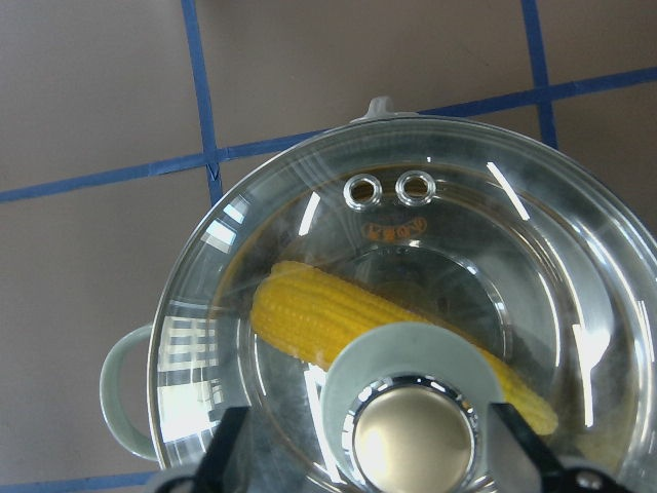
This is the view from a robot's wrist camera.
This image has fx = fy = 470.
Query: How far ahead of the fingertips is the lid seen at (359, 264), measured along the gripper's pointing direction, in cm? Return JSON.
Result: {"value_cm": 13.1}
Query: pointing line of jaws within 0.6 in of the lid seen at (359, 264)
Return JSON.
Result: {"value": false}
